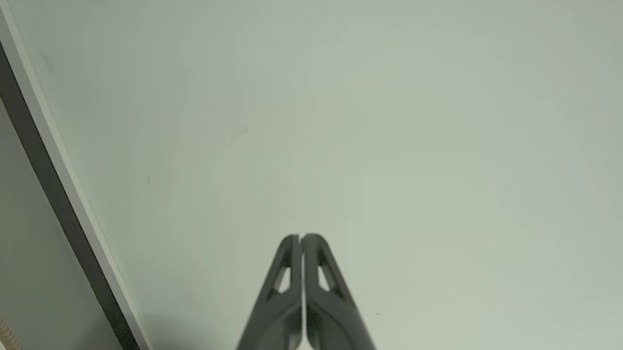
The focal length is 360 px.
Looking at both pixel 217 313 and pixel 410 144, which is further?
pixel 217 313

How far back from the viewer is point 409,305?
70.3 cm

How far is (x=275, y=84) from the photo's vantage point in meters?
0.54

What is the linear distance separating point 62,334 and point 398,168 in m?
0.68

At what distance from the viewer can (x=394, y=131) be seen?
566 mm

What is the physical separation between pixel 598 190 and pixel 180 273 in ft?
2.51

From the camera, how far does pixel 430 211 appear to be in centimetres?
61.8

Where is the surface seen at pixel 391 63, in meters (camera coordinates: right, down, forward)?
(0.113, -0.156, 0.527)

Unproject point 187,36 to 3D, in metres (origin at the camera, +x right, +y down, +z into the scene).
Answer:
(-0.174, -0.194, 0.514)

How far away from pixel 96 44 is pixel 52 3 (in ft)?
0.24

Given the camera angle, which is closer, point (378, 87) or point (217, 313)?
point (378, 87)

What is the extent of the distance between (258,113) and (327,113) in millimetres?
105

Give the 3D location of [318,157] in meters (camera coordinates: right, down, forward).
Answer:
(0.011, -0.028, 0.583)

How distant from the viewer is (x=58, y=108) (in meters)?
0.56

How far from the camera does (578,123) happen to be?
0.56 metres

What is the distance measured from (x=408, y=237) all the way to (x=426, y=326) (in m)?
0.23

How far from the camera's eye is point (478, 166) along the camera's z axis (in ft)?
1.92

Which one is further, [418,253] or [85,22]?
[418,253]

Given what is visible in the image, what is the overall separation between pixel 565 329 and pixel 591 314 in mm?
57

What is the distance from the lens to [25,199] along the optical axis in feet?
1.85

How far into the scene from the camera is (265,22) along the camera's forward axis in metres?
0.51
